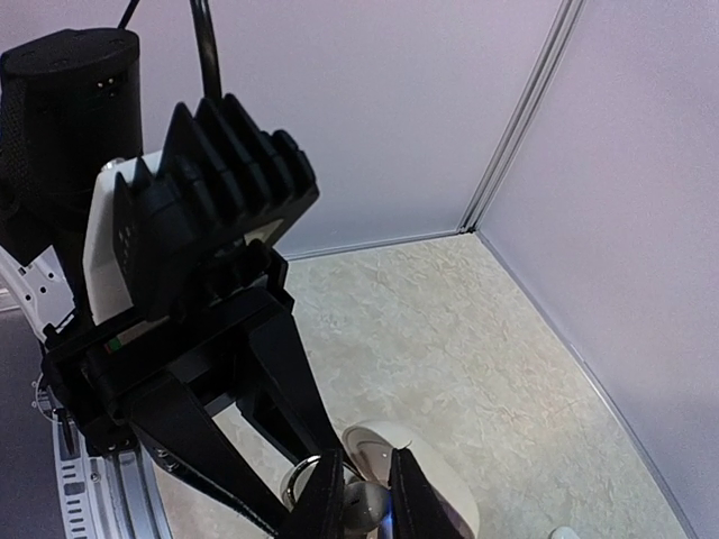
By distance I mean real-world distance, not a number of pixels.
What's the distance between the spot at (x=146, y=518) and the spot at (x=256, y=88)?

I'd say 53.7 centimeters.

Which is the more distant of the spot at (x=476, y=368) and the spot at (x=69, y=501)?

The spot at (x=476, y=368) is the farther one.

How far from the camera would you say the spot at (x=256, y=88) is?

I'd estimate 44.8 centimeters.

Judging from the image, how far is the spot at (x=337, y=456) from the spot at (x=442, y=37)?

Somewhere around 59.1 centimeters.

